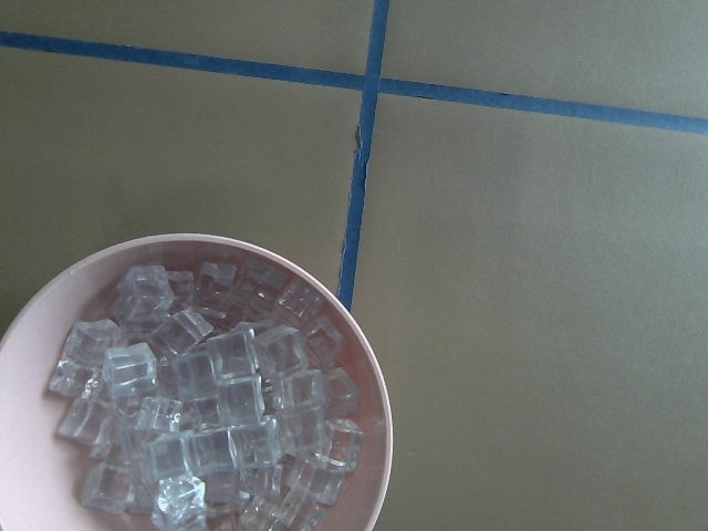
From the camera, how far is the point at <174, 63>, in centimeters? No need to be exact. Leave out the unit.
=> 34
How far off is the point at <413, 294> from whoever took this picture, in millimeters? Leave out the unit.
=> 349
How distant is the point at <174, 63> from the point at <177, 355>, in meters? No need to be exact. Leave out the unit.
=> 0.20
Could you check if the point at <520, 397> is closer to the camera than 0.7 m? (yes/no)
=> Yes.
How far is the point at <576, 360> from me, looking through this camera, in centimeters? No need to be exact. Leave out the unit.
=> 35
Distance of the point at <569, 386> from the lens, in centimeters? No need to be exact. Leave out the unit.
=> 35
